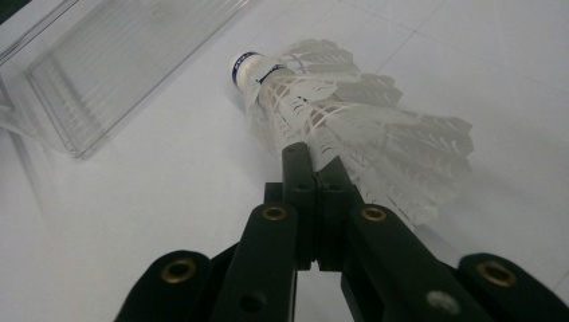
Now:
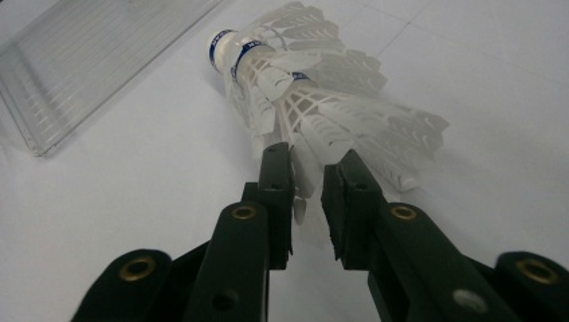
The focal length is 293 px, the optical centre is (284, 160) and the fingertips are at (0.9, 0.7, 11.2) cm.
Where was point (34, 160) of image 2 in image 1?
[72, 161]
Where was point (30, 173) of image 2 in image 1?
[68, 173]
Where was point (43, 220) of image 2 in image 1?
[82, 215]
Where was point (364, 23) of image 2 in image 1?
[373, 31]
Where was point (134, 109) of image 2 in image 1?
[160, 114]
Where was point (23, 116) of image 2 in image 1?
[60, 120]
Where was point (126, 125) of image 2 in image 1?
[153, 129]
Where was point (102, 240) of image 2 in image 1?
[136, 235]
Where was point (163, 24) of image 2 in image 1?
[184, 34]
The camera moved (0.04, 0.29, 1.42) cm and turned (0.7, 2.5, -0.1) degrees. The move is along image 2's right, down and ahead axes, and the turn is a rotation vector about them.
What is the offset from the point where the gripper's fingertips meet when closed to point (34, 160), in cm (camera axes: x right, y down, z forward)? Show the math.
Same point in image 1: (72, 161)
Lens distortion: small
With the camera's turn undone = (72, 161) rotated by (-0.7, -2.5, 0.1) degrees = (52, 164)
Parallax in x = 52 - 34 = 18 px
Pixels from centre = 52 - 284 = -232 px
Depth = (focal length × move right - pixels from centre × move ahead) / parallax = (293 × 0.04 - (-232) × 1.42) / 18 = (11.72 - (-329.44)) / 18 = 341.16 / 18 = 19.0 cm
Right of the camera ≈ -16.4 cm
Down from the camera ≈ 0.0 cm
Offset = (right, down, depth) - fingertips = (-16.4, 0.0, 19.0) - (0.9, 0.7, 11.2) = (-17.3, -0.7, 7.8) cm
Is that point where the fingertips would close? no
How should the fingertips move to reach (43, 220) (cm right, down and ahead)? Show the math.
Same point in image 1: (82, 215)
Lens distortion: small
With the camera's turn undone = (82, 215) rotated by (-0.7, -2.5, 0.1) degrees = (62, 220)
Parallax in x = 62 - 43 = 19 px
Pixels from centre = 62 - 284 = -222 px
Depth = (focal length × move right - pixels from centre × move ahead) / parallax = (293 × 0.04 - (-222) × 1.42) / 19 = (11.72 - (-315.24)) / 19 = 326.96 / 19 = 17.2 cm
Right of the camera ≈ -14.3 cm
Down from the camera ≈ 3.6 cm
Offset = (right, down, depth) - fingertips = (-14.3, 3.6, 17.2) - (0.9, 0.7, 11.2) = (-15.2, 2.9, 6.0) cm
Is that point where the fingertips would close? no
